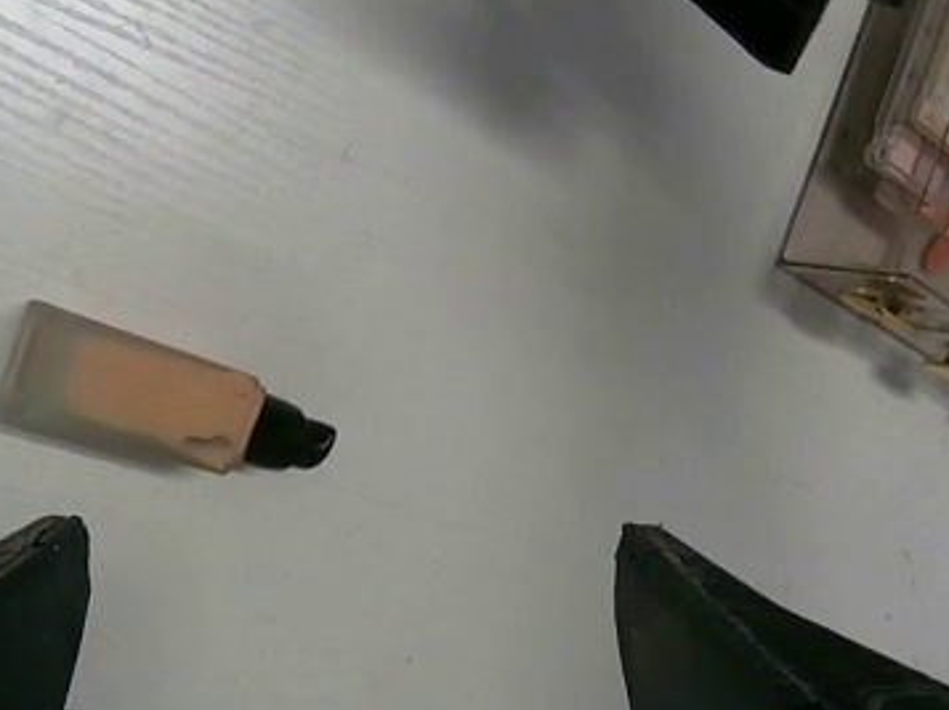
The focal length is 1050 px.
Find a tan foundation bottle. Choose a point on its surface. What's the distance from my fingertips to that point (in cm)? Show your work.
Where the fingertips would meet: at (346, 542), depth ~ 14.9 cm
Tan foundation bottle: at (94, 386), depth ~ 28.8 cm
Ahead = object depth - fingertip depth = 28.8 - 14.9 = 13.9 cm
Right of the fingertips ~ -7.5 cm
Down from the fingertips ~ -2.7 cm
Total distance = sqrt(ahead**2 + right**2 + down**2) = sqrt(13.9**2 + (-7.5)**2 + (-2.7)**2) = 16.0 cm
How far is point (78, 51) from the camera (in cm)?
29.7
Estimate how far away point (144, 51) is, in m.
0.306
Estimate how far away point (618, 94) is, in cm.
40.4
